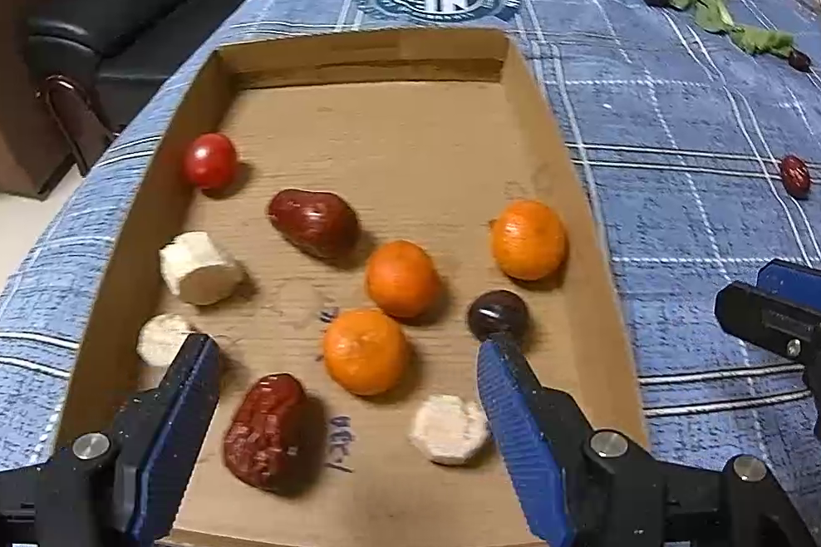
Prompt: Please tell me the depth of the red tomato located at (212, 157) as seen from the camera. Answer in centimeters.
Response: 27.1

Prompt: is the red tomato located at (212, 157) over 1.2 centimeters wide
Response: yes

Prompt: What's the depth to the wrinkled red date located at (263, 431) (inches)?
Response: 6.4

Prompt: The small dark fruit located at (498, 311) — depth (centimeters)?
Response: 19.5

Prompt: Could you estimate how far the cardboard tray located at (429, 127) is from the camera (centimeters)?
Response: 30.8

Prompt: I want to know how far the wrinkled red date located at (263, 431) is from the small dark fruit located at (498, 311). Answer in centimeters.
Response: 10.1

